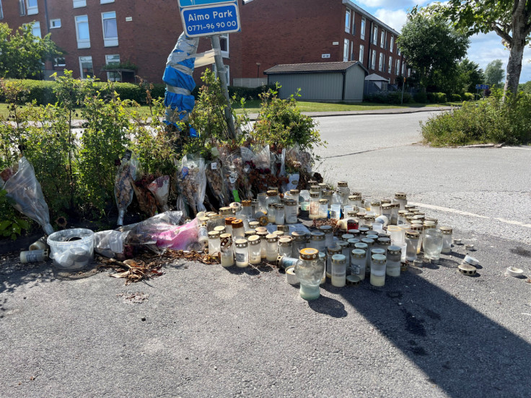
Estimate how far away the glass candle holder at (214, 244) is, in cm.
400.4
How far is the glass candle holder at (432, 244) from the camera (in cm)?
394.7
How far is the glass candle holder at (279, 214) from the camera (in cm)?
486.3
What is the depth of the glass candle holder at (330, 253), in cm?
353.1
